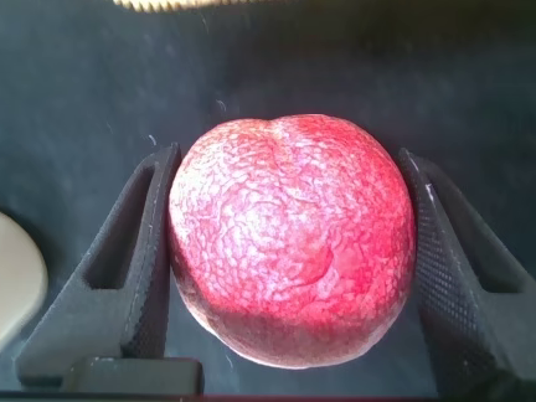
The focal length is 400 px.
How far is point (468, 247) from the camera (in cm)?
9.5
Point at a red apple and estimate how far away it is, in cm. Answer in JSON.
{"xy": [290, 211], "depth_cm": 8.8}
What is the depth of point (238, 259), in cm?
8.8
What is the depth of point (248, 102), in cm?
13.0
